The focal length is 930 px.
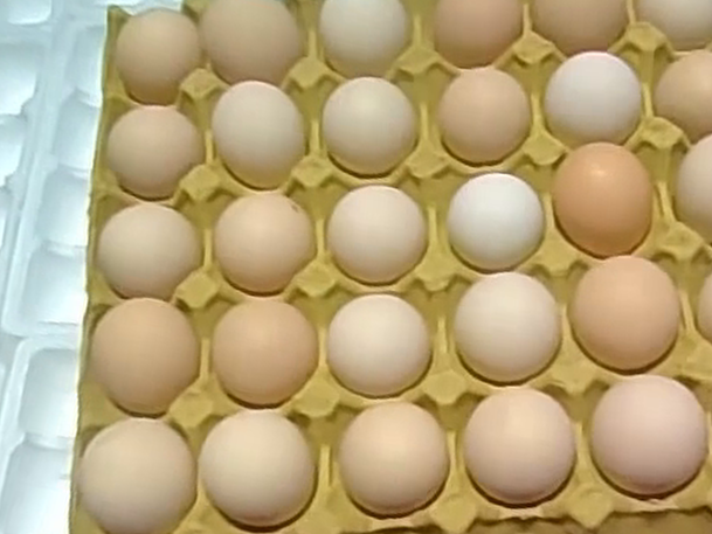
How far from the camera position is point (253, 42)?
0.435 meters

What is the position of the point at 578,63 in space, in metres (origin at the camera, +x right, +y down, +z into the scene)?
(0.095, -0.086, 0.392)

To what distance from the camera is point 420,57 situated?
1.346 ft

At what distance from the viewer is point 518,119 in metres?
0.399

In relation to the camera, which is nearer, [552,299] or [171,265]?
[552,299]

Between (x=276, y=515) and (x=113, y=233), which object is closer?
(x=276, y=515)

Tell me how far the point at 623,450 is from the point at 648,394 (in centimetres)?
2.2

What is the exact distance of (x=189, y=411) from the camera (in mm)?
361

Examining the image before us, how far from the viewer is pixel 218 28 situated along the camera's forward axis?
17.07 inches

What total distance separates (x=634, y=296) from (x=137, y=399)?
0.657 feet

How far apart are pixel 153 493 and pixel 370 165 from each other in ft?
0.524

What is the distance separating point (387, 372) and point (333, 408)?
0.027m

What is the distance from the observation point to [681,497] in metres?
0.329

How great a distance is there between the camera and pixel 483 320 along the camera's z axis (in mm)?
351

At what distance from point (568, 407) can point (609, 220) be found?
0.259 feet

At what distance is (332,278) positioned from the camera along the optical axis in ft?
1.234

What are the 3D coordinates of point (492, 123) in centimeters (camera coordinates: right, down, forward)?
(6.0, -6.2, 40.0)

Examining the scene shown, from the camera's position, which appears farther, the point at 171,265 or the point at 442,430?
the point at 171,265

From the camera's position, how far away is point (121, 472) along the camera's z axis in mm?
355

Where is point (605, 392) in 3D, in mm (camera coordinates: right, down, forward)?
(94, 47, 342)

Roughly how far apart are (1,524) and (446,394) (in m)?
0.312
